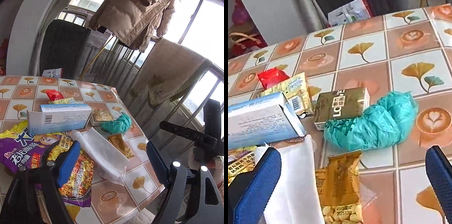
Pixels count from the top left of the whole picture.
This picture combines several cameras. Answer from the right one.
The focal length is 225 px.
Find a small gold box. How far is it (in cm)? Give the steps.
Position in the image: (342, 103)
Edge pixels: (314, 112), (369, 95)
Apparent size = √((369 - 314)² + (112 - 95)²) = 58 px
Actual size ≈ 8.1 cm
Distance from the camera = focal length × actual size / apparent size = 225 × 8.1 / 58 = 31.4 cm
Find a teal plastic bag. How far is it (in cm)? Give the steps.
Position in the image: (375, 124)
Edge pixels: (365, 109), (383, 148)
Apparent size = √((383 - 365)² + (148 - 109)²) = 43 px
Actual size ≈ 5.0 cm
Distance from the camera = focal length × actual size / apparent size = 225 × 5.0 / 43 = 26.2 cm
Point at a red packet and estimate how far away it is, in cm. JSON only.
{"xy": [272, 76], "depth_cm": 40.8}
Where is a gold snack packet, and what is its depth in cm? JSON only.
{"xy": [340, 193], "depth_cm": 21.5}
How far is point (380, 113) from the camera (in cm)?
24.9
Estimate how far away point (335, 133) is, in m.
0.26
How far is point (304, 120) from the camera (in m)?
0.34
